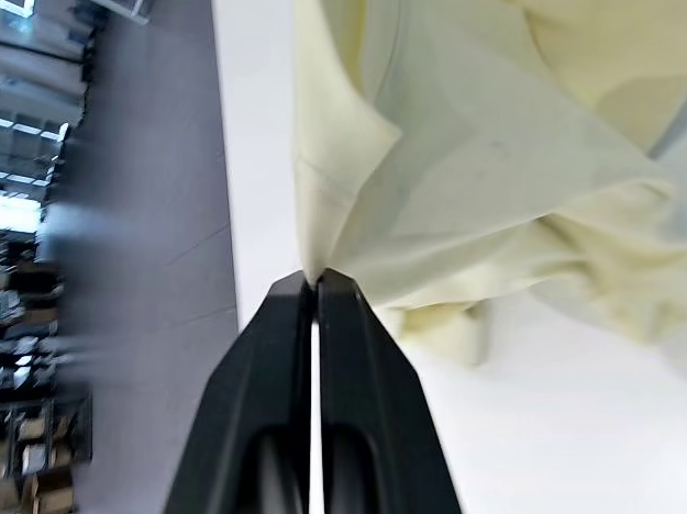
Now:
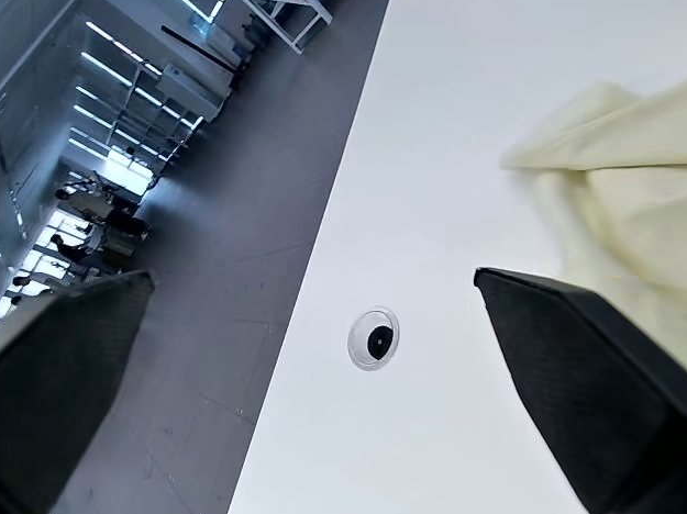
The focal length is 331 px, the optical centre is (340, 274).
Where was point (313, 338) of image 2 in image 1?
hidden
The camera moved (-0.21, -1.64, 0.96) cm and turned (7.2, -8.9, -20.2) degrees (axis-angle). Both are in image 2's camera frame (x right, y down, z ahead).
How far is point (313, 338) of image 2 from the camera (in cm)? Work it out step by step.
Match in image 1: hidden, so can't triangulate
Depth ~ 43.5 cm
